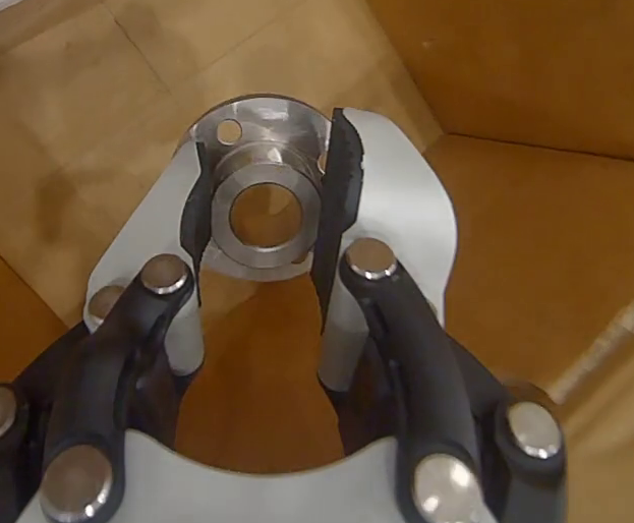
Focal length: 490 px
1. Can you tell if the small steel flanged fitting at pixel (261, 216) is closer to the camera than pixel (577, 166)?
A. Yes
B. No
A. Yes
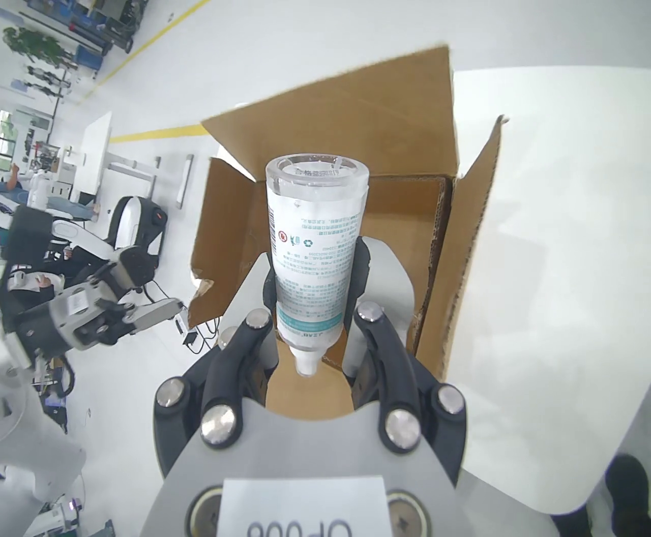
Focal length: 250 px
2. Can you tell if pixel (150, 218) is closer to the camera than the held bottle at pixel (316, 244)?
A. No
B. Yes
A. No
